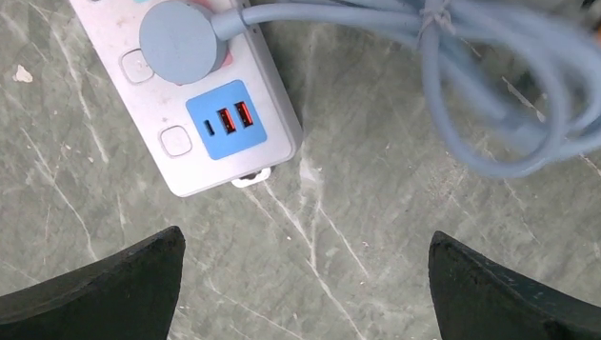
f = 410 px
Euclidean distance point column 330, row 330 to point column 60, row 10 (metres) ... 0.262
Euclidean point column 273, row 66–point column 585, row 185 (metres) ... 0.191
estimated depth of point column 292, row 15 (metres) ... 0.183
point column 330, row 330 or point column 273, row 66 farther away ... point column 330, row 330
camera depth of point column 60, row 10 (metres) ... 0.244
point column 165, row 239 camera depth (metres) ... 0.131
